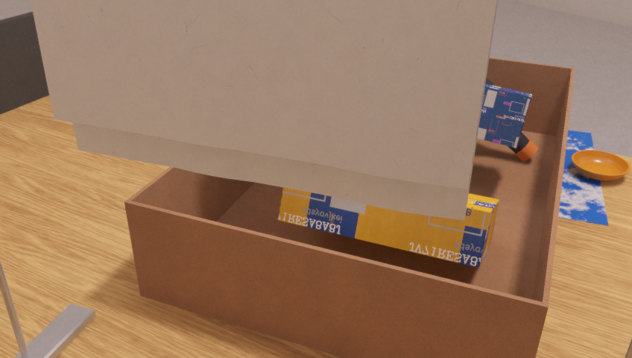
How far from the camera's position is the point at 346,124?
0.332 metres

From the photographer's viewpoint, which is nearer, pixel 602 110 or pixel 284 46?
pixel 284 46

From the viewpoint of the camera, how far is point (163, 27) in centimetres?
34.3

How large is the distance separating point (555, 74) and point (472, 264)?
0.509m

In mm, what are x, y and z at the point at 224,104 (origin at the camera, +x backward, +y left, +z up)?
(-352, 53, 43)

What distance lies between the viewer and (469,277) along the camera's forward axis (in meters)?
0.691

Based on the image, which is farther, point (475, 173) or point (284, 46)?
point (475, 173)

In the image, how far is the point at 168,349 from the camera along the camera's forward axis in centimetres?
59.8

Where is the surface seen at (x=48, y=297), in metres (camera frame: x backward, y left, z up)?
(-0.662, 0.289, -0.129)

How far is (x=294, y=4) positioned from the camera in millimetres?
312

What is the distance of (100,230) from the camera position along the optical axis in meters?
0.773

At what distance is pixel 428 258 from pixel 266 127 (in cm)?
42.3

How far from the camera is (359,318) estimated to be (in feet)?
1.828

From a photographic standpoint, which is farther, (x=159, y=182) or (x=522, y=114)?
(x=522, y=114)

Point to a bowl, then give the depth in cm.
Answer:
[600, 165], 92.6 cm

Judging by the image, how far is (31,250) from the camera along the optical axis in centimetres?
73.6

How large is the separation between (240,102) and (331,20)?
7.4 cm

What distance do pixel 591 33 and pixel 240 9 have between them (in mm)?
3871
